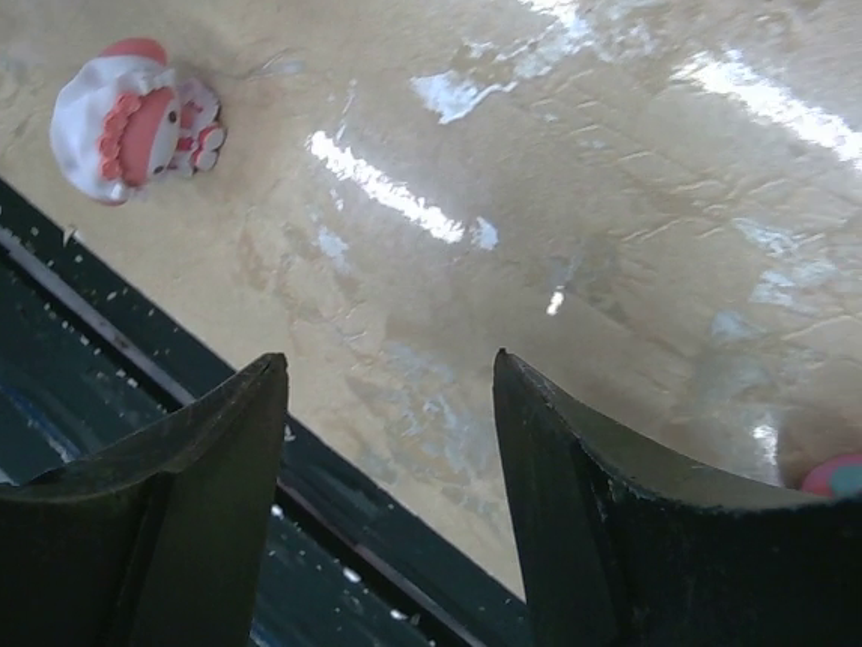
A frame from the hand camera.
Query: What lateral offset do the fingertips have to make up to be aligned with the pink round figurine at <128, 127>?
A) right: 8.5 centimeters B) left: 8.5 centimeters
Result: B
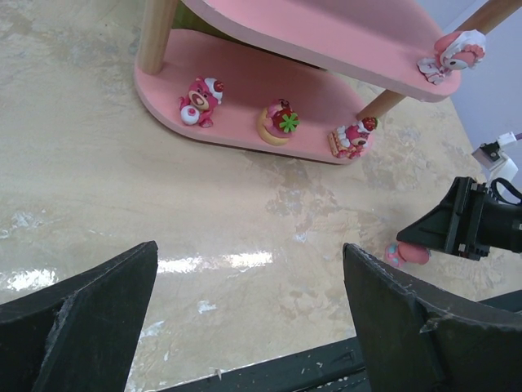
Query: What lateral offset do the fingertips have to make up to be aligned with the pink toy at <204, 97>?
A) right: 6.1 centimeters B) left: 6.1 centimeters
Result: B
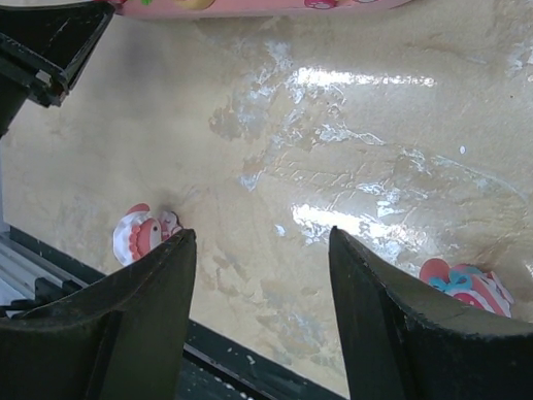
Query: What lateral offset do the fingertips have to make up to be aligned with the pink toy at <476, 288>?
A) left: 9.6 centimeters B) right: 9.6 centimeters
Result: B
